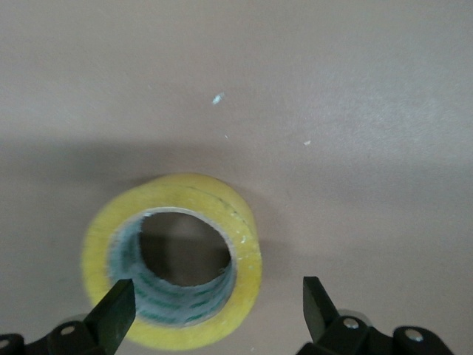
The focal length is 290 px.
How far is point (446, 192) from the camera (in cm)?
19.3
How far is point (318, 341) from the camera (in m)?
0.090
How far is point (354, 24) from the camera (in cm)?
17.9
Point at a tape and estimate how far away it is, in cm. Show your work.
Position in the image: (178, 317)
Opposite edges: (83, 279), (259, 248)
Size in pixels = √((259 - 83)² + (279 - 248)²) = 179 px
Real size ≈ 10.8 cm
Distance from the camera = focal length × real size / size in pixels = 290 × 10.8 / 179 = 17.5 cm
